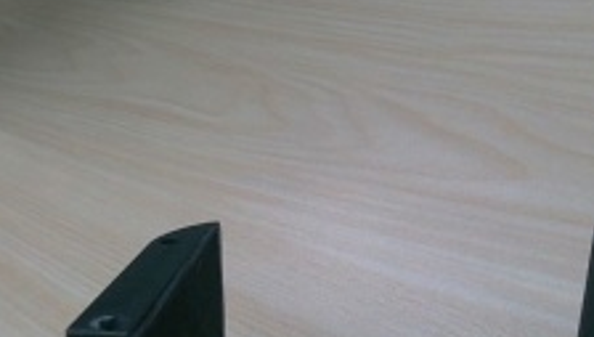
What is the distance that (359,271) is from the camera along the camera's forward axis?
0.546ft

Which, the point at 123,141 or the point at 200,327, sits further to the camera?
the point at 123,141

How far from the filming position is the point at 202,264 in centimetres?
9.0

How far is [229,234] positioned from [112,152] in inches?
3.26

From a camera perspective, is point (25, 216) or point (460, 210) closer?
point (460, 210)

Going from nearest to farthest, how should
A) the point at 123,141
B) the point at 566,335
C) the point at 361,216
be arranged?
the point at 566,335, the point at 361,216, the point at 123,141

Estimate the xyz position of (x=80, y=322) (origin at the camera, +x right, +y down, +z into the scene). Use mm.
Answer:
(-26, 18, 69)

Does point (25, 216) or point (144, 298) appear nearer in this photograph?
point (144, 298)

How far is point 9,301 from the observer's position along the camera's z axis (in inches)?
7.96

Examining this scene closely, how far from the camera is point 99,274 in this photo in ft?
0.651

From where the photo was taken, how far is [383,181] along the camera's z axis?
190 millimetres

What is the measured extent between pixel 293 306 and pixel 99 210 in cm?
9.7

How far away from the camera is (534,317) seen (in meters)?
0.140

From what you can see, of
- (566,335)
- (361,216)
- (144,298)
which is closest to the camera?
(144,298)

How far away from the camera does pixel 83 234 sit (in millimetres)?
216

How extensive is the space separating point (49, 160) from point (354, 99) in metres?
0.135

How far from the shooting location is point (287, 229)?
18.7 cm

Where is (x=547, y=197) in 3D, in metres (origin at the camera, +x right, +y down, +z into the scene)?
(0.075, 0.009, 0.165)

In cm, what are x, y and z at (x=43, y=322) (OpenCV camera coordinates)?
(-8.1, 5.0, 19.0)

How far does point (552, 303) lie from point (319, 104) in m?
0.122

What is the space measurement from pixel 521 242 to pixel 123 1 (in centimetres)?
29.0

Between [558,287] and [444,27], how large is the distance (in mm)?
136

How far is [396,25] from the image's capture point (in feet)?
0.846
